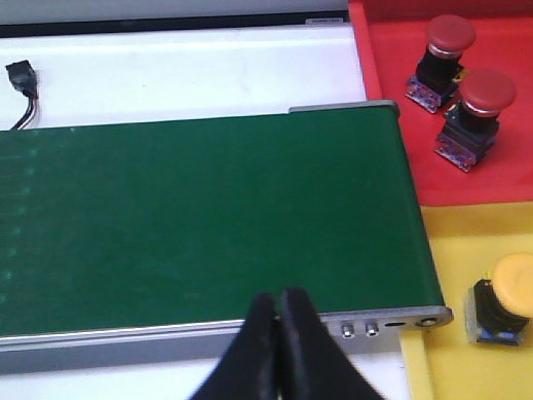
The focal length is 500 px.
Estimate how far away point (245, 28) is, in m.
0.511
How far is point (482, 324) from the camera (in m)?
0.318
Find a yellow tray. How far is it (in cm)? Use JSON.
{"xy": [462, 382], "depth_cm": 32.5}
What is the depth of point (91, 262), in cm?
30.2
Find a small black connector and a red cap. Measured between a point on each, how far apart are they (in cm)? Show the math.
Small black connector: at (23, 76), depth ~ 46.2 cm
Red cap: at (451, 34), depth ~ 38.7 cm
Gap in the image plane ~ 36.3 cm
Depth gap = 46.2 - 38.7 = 7.5 cm
Total distance = sqrt(gap in the image plane**2 + depth gap**2) = sqrt(36.3**2 + 7.5**2) = 37.1 cm
